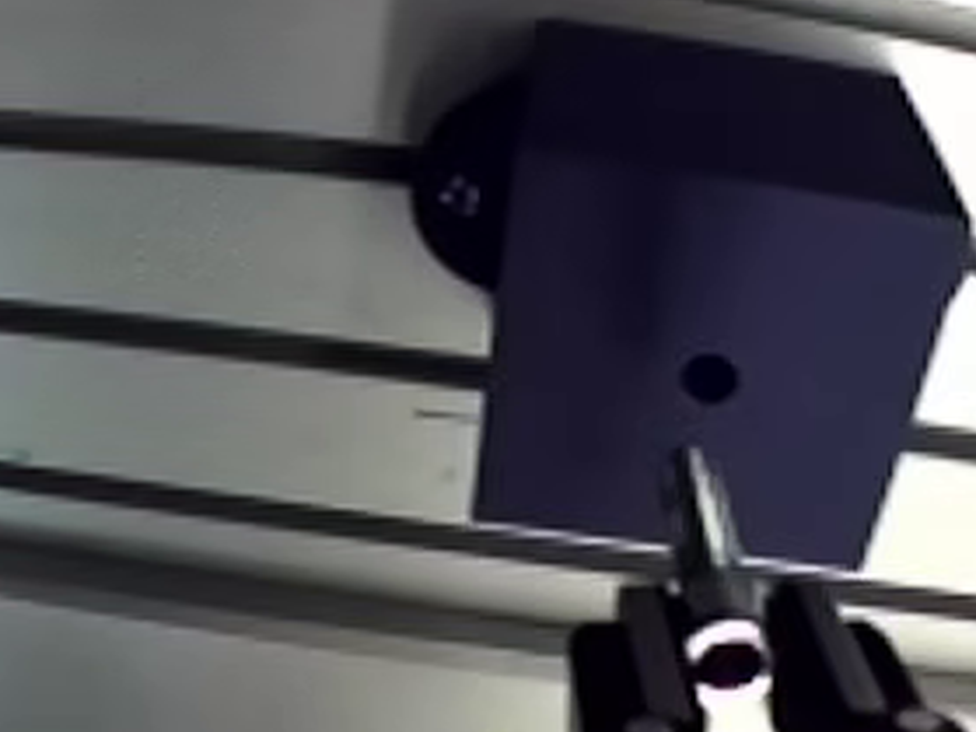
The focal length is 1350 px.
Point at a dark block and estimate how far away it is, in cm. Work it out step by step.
Position in the image: (736, 246)
Edge pixels: (502, 269), (939, 328)
Span in pixels = sqrt((939 - 502)^2 + (328 - 269)^2) = 441 px
Physical span: about 7.3 cm
Distance = focal length * physical span / span in pixels = 1350 * 7.3 / 441 = 22.3 cm
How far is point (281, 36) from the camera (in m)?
0.264
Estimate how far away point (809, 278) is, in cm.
21.1
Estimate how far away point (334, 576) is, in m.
0.355
